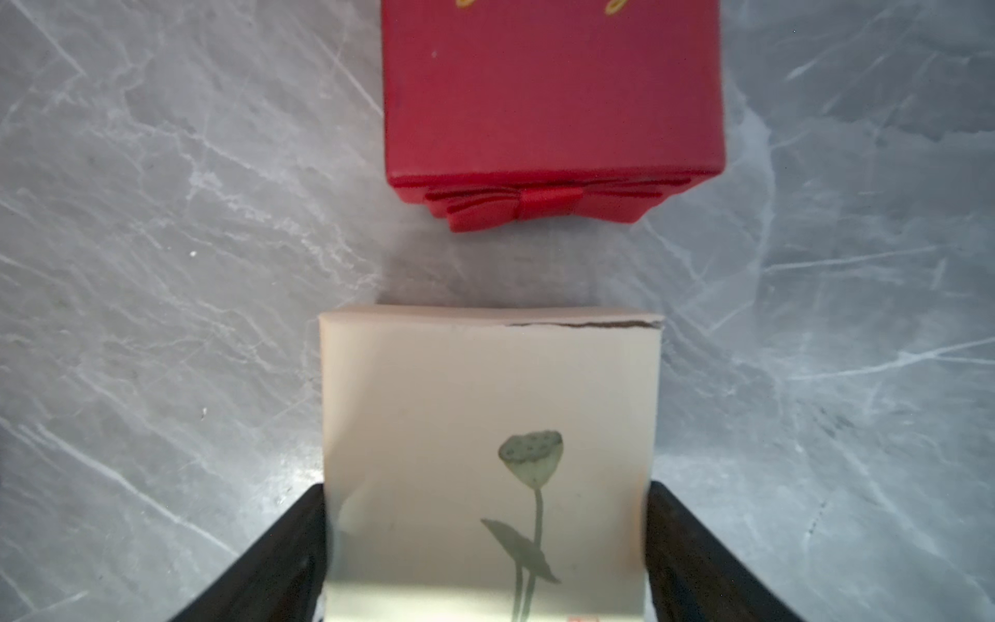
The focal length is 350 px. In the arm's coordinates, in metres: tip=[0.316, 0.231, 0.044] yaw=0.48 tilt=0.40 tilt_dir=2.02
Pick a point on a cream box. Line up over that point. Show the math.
Cream box: at (484, 386)
Where the gripper would land: (489, 502)
Error right in the picture ≈ -0.001 m
Error up in the picture ≈ 0.032 m
Picture right, in the arm's axes = (cos(yaw), sin(yaw)) = (cos(0.48), sin(0.48)) = (0.887, 0.462)
Picture up, in the arm's axes = (-sin(yaw), cos(yaw)) = (-0.462, 0.887)
Move = error right × picture right + error up × picture up = -0.001 × (0.887, 0.462) + 0.032 × (-0.462, 0.887) = (-0.016, 0.028) m
Target = tip + move = (0.316, 0.231) + (-0.016, 0.028) = (0.300, 0.259) m
Length of the move = √((-0.016)² + 0.028²) = 0.032 m
Lined up before moving (within 0.02 m)? 0.032 ≥ 0.02, so no
